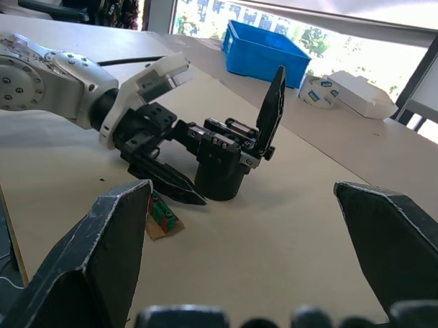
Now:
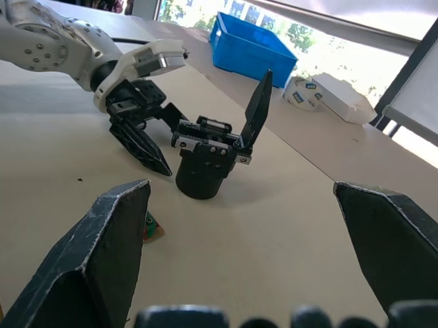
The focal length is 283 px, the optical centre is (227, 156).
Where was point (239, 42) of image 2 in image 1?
[250, 46]
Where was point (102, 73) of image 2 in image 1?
moved
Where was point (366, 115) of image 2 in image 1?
[386, 109]
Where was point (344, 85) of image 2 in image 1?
[361, 81]
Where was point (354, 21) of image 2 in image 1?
[367, 17]
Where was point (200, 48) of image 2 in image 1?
[213, 56]
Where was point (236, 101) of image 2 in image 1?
[251, 102]
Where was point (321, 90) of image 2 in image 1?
[337, 87]
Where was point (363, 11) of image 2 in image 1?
[376, 7]
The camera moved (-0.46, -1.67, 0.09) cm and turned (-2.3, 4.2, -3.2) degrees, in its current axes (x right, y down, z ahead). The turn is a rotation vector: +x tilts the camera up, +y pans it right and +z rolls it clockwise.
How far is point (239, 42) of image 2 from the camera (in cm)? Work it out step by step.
Match in image 1: (250, 46)
Lens distortion: small
With the camera's turn undone = (250, 46) rotated by (2.3, -4.2, 3.2) degrees = (236, 34)
Parallax in y = 34 − 42 = -8 px, too small to triangulate
Depth by eye ≈ 60.5 cm
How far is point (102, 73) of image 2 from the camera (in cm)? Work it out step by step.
Match in image 1: it moved, so can't triangulate
Depth by eye ≈ 29.7 cm
